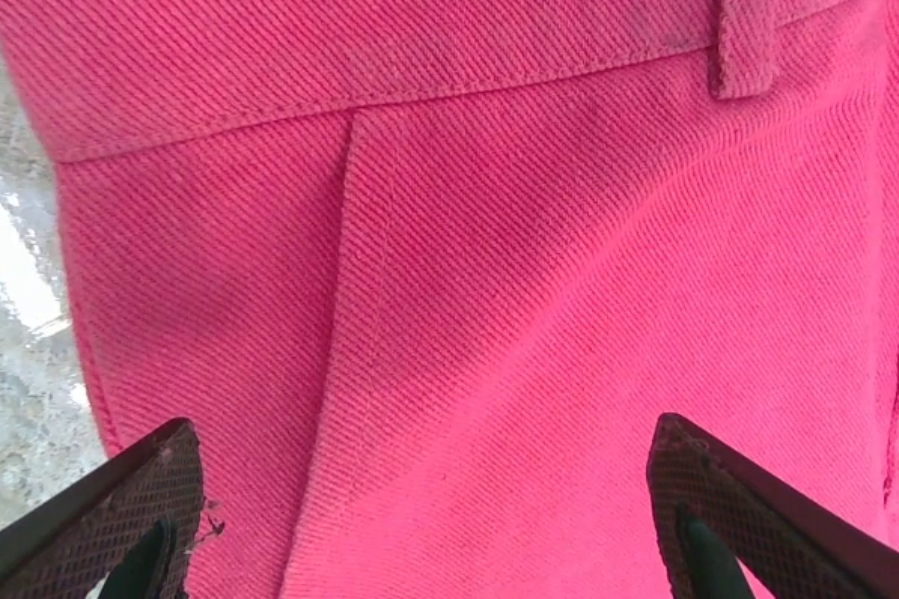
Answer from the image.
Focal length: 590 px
Up-down offset from the TCP line to the pink cloth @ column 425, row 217, per the wrist camera?
1: down 3 cm
2: up 3 cm
2
Compute the depth of the pink cloth in camera coordinates.
1: 3 cm
2: 1 cm
3: 11 cm
4: 5 cm
3
